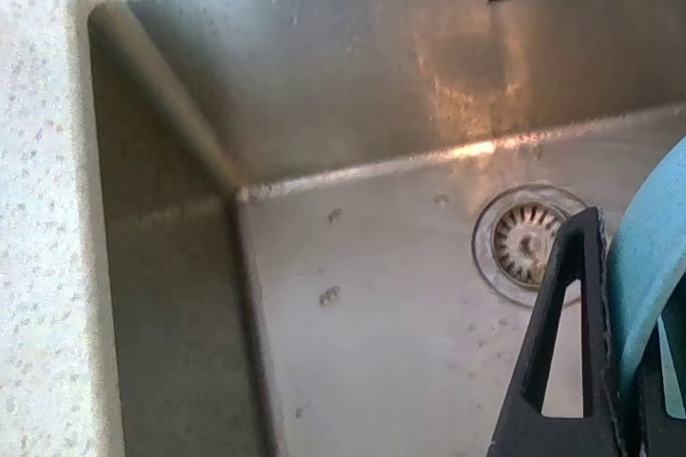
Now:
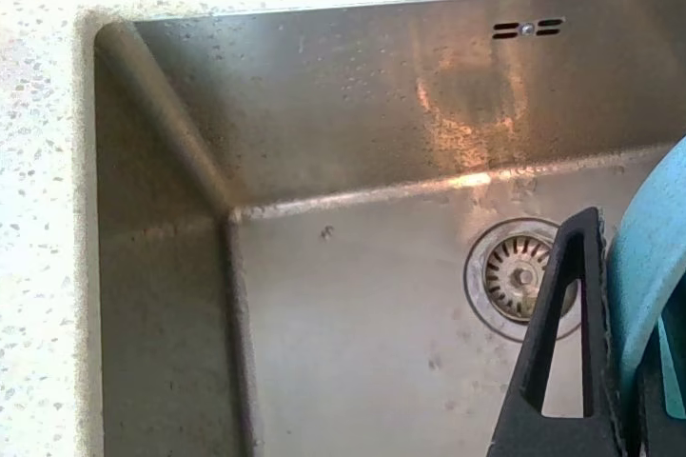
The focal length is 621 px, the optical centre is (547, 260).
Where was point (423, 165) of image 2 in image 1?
[427, 136]
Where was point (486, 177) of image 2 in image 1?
[491, 145]
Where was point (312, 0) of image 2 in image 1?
out of view
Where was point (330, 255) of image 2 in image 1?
[338, 230]
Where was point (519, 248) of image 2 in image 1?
[526, 215]
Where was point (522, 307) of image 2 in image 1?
[532, 273]
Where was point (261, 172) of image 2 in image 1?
[265, 151]
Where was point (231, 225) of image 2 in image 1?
[239, 204]
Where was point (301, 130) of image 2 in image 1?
[301, 105]
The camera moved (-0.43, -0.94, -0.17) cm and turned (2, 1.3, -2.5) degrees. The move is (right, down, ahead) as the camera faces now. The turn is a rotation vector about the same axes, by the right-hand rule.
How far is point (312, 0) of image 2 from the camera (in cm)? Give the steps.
Match in image 1: out of view, so can't triangulate
Estimated depth ≈ 34.0 cm
